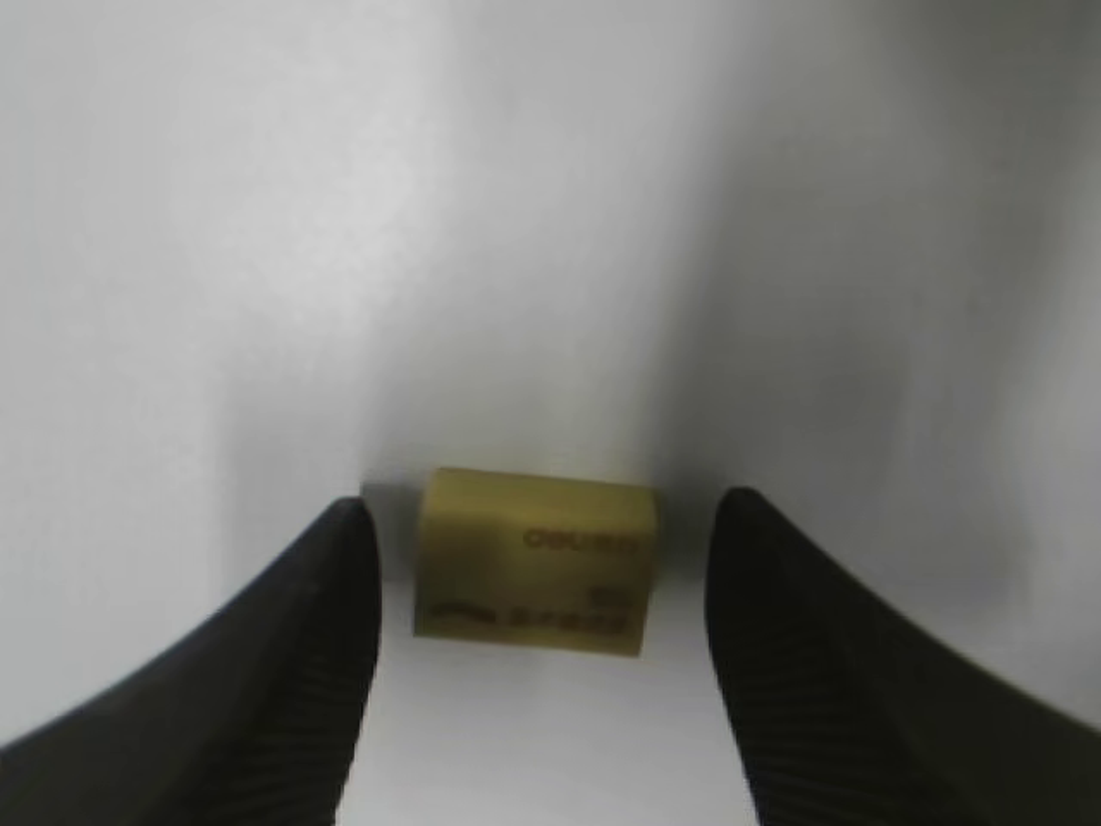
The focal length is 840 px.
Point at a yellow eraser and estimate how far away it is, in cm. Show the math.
Location: (537, 560)
Opposite edges: (415, 550), (656, 573)
Size in the image = sqrt((656 - 415)^2 + (573 - 550)^2) = 242 px
Real size ≈ 3.1 cm
Depth = focal length * real size / size in the image = 840 * 3.1 / 242 = 10.8 cm
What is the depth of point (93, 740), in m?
0.065
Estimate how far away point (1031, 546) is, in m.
0.117
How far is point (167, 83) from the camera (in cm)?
9.7
